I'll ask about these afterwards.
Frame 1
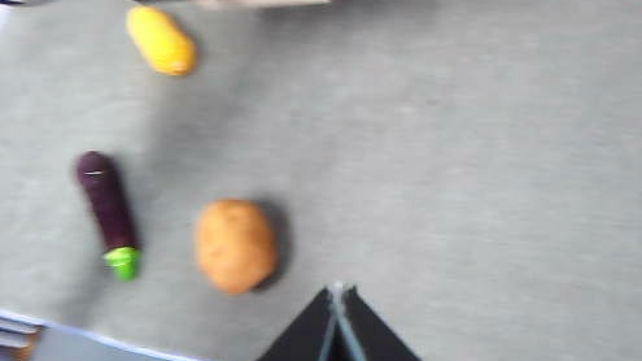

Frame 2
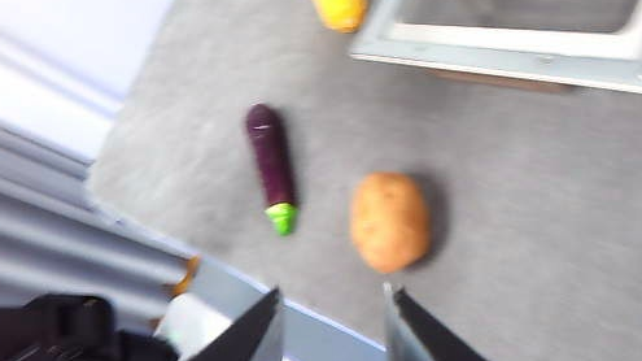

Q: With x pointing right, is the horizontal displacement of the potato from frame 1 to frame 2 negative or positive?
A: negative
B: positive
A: B: positive
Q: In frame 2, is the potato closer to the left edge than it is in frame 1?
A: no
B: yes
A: A: no
